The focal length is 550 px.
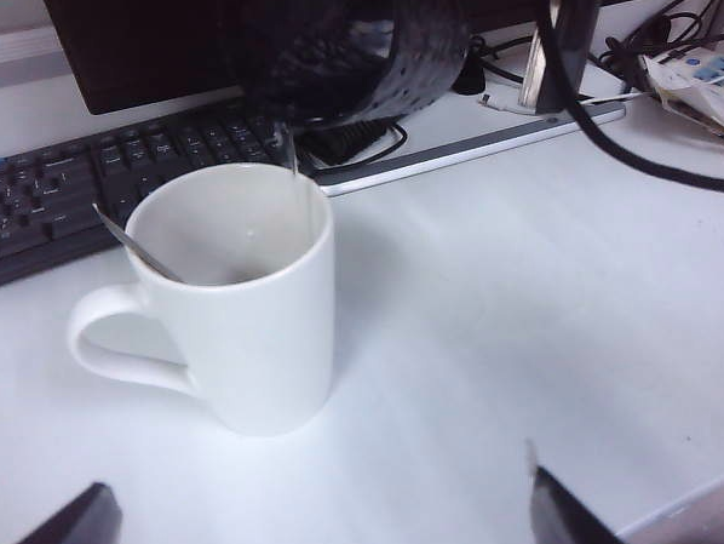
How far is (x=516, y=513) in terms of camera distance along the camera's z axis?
264 mm

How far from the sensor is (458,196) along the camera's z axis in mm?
439

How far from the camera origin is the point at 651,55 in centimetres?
64.4

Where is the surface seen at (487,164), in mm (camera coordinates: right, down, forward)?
(107, -92, 470)

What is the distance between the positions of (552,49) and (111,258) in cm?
33.4

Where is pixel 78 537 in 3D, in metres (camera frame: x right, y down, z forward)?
(-0.043, 0.040, 0.084)

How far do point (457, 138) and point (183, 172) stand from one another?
0.784 feet

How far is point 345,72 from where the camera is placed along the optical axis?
0.195m

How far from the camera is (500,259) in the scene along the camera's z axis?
38.7 centimetres

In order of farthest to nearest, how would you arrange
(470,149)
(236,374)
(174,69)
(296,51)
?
(470,149), (174,69), (236,374), (296,51)

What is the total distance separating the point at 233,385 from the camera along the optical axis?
0.840 ft

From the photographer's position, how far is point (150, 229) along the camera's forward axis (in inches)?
9.50

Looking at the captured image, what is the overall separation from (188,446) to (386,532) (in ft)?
0.370

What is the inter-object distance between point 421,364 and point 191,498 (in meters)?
0.142

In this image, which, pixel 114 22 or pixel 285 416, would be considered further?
pixel 114 22

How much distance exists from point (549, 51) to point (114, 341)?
0.969 ft

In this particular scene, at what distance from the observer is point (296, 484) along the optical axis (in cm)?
27.7

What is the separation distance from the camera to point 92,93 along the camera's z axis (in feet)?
1.219

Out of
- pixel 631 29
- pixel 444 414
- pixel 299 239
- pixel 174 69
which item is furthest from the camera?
pixel 631 29

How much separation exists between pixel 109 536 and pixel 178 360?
0.245 meters

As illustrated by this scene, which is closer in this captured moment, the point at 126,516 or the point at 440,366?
the point at 126,516

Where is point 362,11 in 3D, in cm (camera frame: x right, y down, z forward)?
(0.0, -8.7, 18.4)

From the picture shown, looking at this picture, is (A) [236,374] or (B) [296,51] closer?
(B) [296,51]
